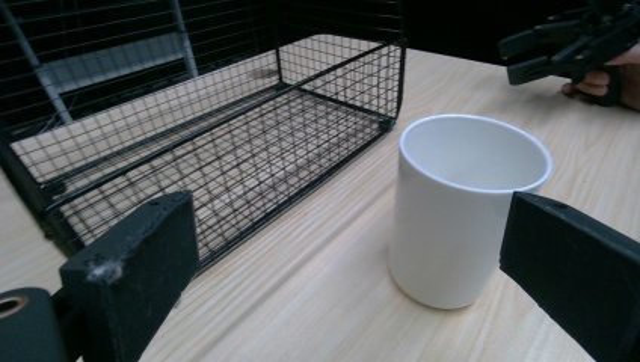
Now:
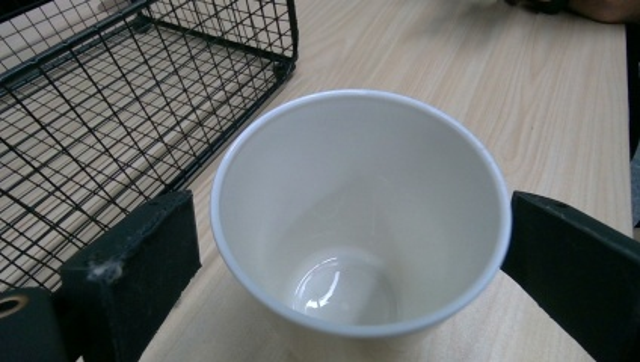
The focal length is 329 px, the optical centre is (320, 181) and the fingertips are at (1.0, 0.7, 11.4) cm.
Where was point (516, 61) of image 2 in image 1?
[573, 135]
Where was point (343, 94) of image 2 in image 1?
[446, 117]
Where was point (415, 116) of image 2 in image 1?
[499, 131]
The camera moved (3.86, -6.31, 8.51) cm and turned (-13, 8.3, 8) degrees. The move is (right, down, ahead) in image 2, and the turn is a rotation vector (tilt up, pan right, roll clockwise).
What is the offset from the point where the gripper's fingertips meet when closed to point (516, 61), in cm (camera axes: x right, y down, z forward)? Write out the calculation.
Match in image 1: (573, 135)
Lens distortion: small
With the camera's turn undone = (573, 135) rotated by (13, -8.3, -8) degrees = (505, 32)
Parallax in y = 32 - 61 = -29 px
Pixels from centre = 32 - 181 = -149 px
Depth = (focal length * move down - pixels from centre * move ahead) / parallax = (329 * (-6.31) - (-149) * 8.51) / (-29) = (-2075.99 - (-1267.99)) / (-29) = -808 / (-29) = 27.9 cm
Right of the camera: about 16.9 cm
Down from the camera: about -10.3 cm
From the fingertips = (right, down, depth) - fingertips = (16.9, -10.3, 27.9) - (1.0, 0.7, 11.4) = (15.9, -11.0, 16.5) cm
Would closing now pinch that exact spot? no
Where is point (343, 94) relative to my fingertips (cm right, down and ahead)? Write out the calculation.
Match in image 1: (446, 117)
Lens distortion: small
With the camera's turn undone = (446, 117) rotated by (13, -8.3, -8) degrees = (386, 25)
Parallax in y = 25 - 94 = -69 px
Pixels from centre = 25 - 181 = -156 px
Depth = (focal length * move down - pixels from centre * move ahead) / parallax = (329 * (-6.31) - (-156) * 8.51) / (-69) = (-2075.99 - (-1327.56)) / (-69) = -748.43 / (-69) = 10.8 cm
Right of the camera = (x - centre x) * depth / focal length = (343 - 320) * 10.8 / 329 = 0.8 cm
Down from the camera = (y - centre y) * depth / focal length = (94 - 181) * 10.8 / 329 = -2.9 cm
From the fingertips = (right, down, depth) - fingertips = (0.8, -2.9, 10.8) - (1.0, 0.7, 11.4) = (-0.2, -3.6, -0.6) cm
Would closing now pinch that exact spot? no
